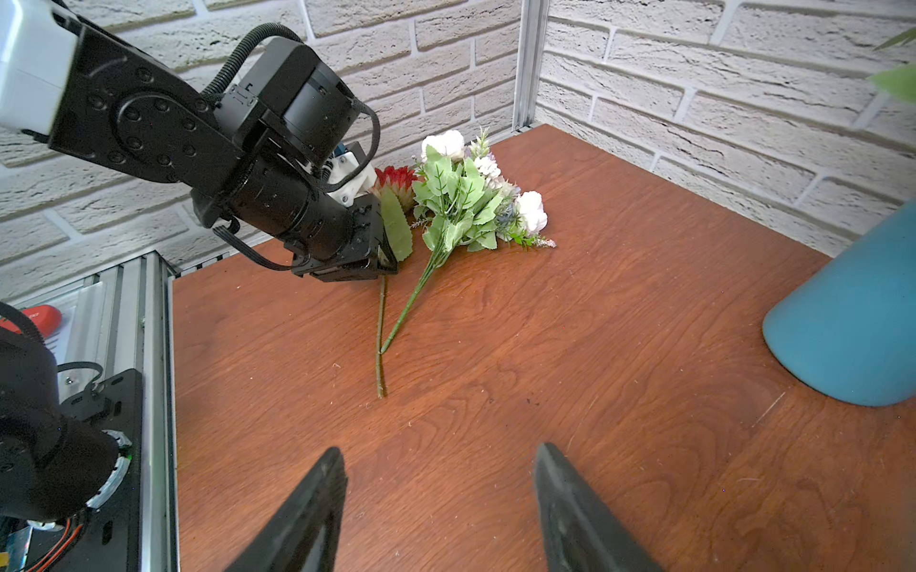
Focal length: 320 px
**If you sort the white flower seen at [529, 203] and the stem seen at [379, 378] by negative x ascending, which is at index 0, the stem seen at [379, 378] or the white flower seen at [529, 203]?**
the white flower

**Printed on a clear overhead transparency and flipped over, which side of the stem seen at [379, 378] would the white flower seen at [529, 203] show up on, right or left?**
left

